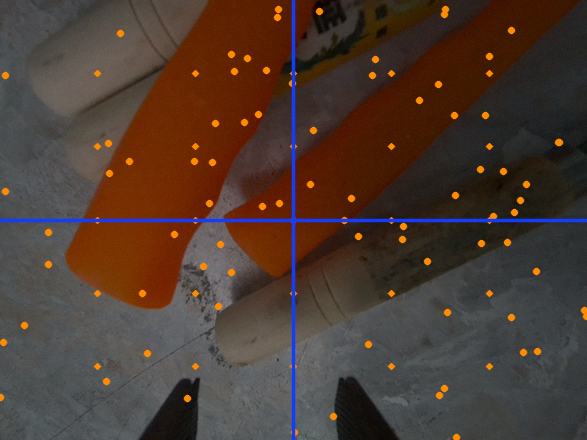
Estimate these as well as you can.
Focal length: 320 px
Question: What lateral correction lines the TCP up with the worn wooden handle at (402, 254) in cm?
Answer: 5 cm right

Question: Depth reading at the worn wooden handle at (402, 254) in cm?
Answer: 10 cm

